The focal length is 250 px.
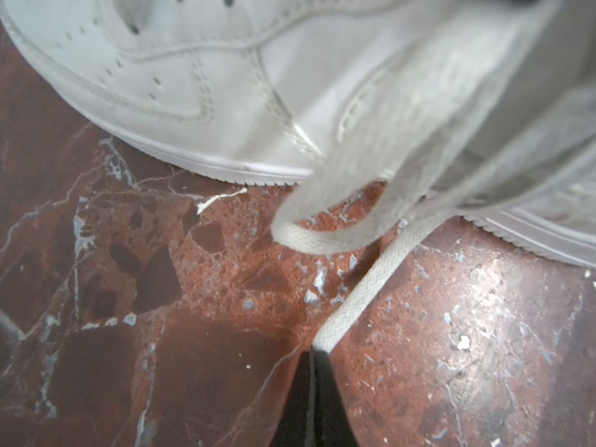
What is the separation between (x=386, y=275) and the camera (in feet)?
0.365

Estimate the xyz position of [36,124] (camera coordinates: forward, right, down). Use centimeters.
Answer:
(14.4, -13.9, -4.9)

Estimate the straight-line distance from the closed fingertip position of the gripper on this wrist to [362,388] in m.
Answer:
0.038

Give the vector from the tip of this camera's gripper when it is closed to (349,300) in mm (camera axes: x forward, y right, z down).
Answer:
(13, 16, -20)

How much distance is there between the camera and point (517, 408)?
0.351 ft

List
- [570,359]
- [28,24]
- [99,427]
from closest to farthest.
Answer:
[28,24], [570,359], [99,427]

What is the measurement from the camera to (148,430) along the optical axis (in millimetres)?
126

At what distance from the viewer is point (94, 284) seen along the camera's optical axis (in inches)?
5.28

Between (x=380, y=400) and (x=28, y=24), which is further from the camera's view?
(x=380, y=400)

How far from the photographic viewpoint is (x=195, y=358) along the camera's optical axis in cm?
12.5

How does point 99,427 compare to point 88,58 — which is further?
point 99,427

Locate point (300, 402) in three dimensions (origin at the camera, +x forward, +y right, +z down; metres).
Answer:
(0.069, 0.001, 0.046)

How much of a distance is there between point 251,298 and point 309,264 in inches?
1.27

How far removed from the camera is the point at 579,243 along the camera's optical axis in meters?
0.082

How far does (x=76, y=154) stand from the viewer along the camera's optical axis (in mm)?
140

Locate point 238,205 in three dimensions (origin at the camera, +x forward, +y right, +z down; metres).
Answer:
(0.128, -0.029, -0.008)

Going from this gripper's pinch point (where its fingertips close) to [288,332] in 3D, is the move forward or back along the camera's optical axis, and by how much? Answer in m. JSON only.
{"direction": "forward", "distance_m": 0.027}

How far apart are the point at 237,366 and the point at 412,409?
3.29 inches

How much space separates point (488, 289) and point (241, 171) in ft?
0.401

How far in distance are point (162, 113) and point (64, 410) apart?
0.477ft

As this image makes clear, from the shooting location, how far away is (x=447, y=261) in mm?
114

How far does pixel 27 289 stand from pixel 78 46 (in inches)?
4.84

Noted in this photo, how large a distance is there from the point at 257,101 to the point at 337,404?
0.078 metres

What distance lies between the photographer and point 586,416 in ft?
0.339

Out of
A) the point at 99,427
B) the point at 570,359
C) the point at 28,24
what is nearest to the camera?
the point at 28,24

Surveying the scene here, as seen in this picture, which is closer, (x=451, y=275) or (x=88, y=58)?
(x=88, y=58)

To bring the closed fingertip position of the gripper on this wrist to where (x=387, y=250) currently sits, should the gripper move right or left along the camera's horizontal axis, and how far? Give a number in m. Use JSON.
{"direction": "right", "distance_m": 0.035}
